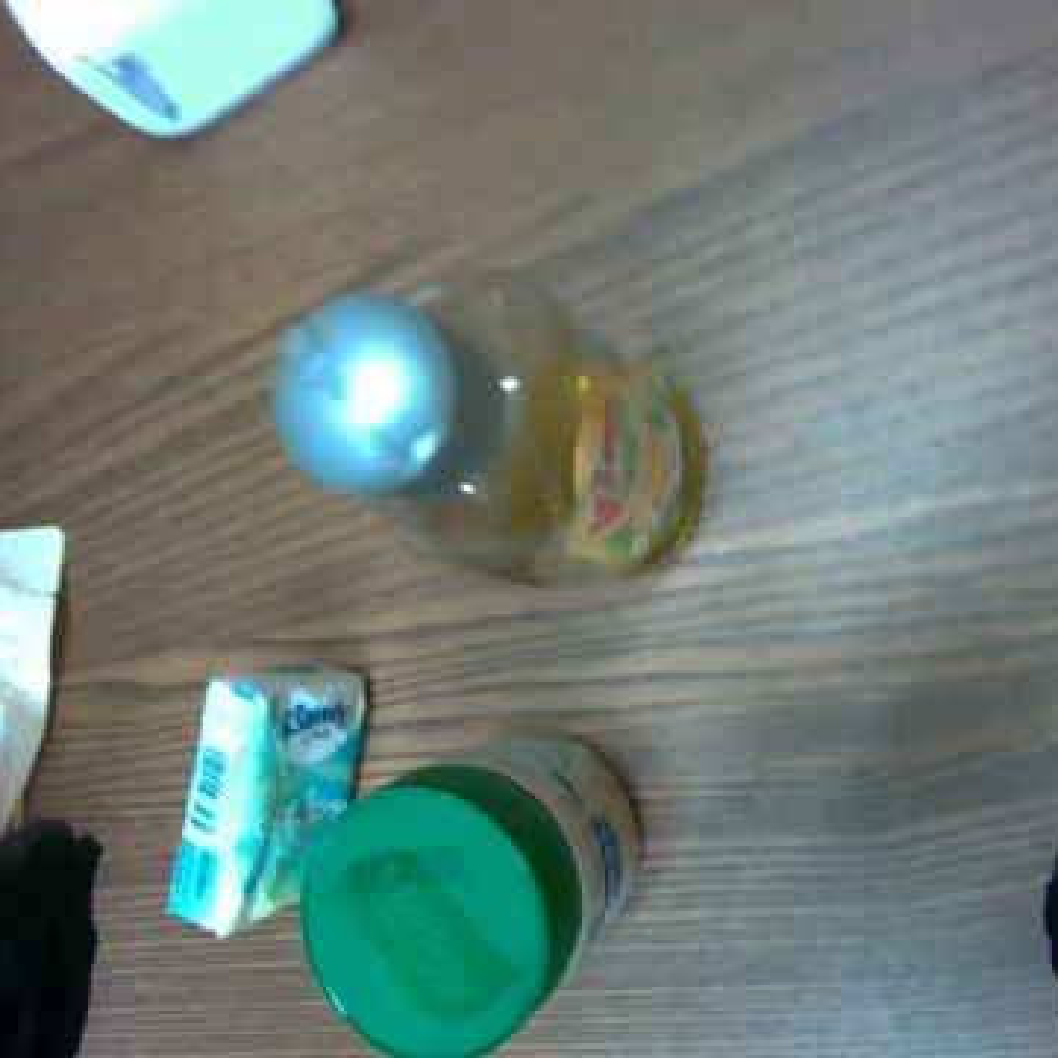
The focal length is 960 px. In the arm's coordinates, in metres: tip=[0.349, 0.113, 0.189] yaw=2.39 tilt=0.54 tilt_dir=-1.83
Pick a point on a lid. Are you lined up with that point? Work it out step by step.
Lid: pixel (365, 371)
Where the gripper would land: (782, 670)
Gap right in the picture ~ -0.045 m
Gap up in the picture ~ 0.060 m
Picture right, in the arm's axes = (cos(yaw), sin(yaw)) = (cos(2.39), sin(2.39)) = (-0.731, 0.683)
Picture up, in the arm's axes = (-sin(yaw), cos(yaw)) = (-0.683, -0.731)
Move = gap right * picture right + gap up * picture up = -0.045 * (-0.731, 0.683) + 0.060 * (-0.683, -0.731) = (-0.008, -0.075) m
New position = tip + move = (0.349, 0.113) + (-0.008, -0.075) = (0.341, 0.038) m
Distance to move = sqrt((-0.008)**2 + (-0.075)**2) = 0.075 m
Lined up (within 0.02 m)? 0.075 >= 0.02, so no
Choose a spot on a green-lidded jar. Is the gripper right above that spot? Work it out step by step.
Green-lidded jar: pixel (471, 868)
Where the gripper would land: (782, 670)
Gap right in the picture ~ -0.063 m
Gap up in the picture ~ -0.040 m
Picture right, in the arm's axes = (cos(yaw), sin(yaw)) = (cos(2.39), sin(2.39)) = (-0.731, 0.683)
Picture up, in the arm's axes = (-sin(yaw), cos(yaw)) = (-0.683, -0.731)
Move = gap right * picture right + gap up * picture up = -0.063 * (-0.731, 0.683) + (-0.040) * (-0.683, -0.731) = (0.073, -0.014) m
New position = tip + move = (0.349, 0.113) + (0.073, -0.014) = (0.422, 0.099) m
Distance to move = sqrt(0.073**2 + (-0.014)**2) = 0.074 m
Lined up (within 0.02 m)? 0.074 >= 0.02, so no
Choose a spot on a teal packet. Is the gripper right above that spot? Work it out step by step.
Teal packet: pixel (283, 715)
Where the gripper would land: (782, 670)
Gap right in the picture ~ -0.142 m
Gap up in the picture ~ -0.015 m
Picture right, in the arm's axes = (cos(yaw), sin(yaw)) = (cos(2.39), sin(2.39)) = (-0.731, 0.683)
Picture up, in the arm's axes = (-sin(yaw), cos(yaw)) = (-0.683, -0.731)
Move = gap right * picture right + gap up * picture up = -0.142 * (-0.731, 0.683) + (-0.015) * (-0.683, -0.731) = (0.114, -0.086) m
New position = tip + move = (0.349, 0.113) + (0.114, -0.086) = (0.463, 0.027) m
Distance to move = sqrt(0.114**2 + (-0.086)**2) = 0.143 m
Lined up (within 0.02 m)? 0.143 >= 0.02, so no
